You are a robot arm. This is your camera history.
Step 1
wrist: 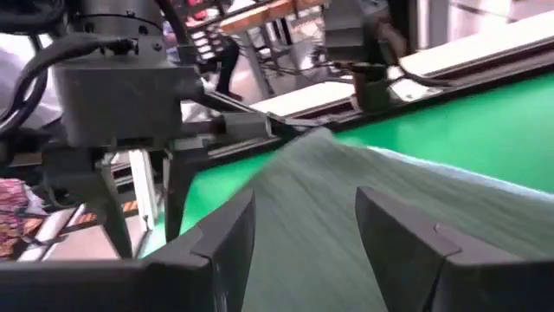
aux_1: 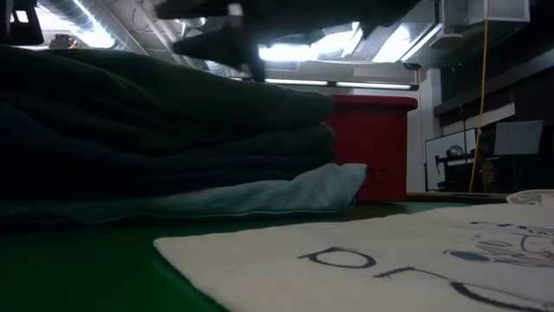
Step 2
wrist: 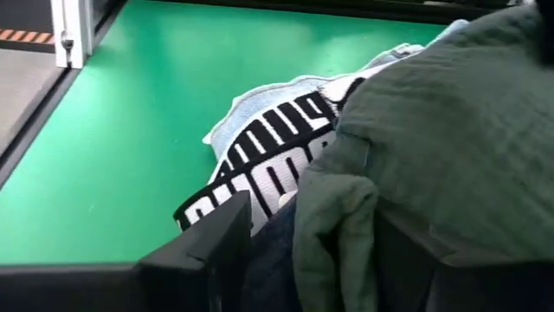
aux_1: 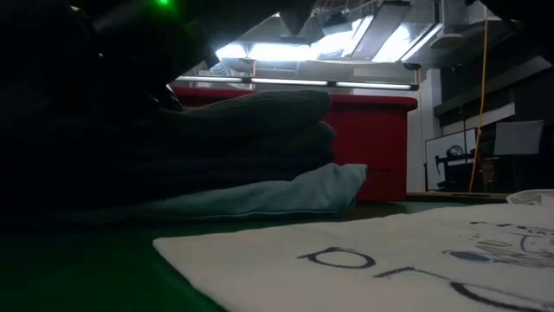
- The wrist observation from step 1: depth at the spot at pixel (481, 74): 16.7 in
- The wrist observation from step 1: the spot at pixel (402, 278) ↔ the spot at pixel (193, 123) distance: 6.3 in
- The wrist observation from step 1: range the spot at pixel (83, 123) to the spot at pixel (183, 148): 2.3 in
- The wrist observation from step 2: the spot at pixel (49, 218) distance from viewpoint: 5.8 in
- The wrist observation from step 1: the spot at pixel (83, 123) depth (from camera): 5.8 in
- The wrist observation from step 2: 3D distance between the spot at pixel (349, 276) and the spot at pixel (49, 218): 6.2 in
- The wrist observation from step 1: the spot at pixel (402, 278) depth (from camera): 2.9 in
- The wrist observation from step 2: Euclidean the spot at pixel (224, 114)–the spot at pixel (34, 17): 7.9 in
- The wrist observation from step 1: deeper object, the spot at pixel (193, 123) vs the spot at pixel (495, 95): The spot at pixel (495, 95)
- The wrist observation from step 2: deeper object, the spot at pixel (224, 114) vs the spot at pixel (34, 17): The spot at pixel (34, 17)
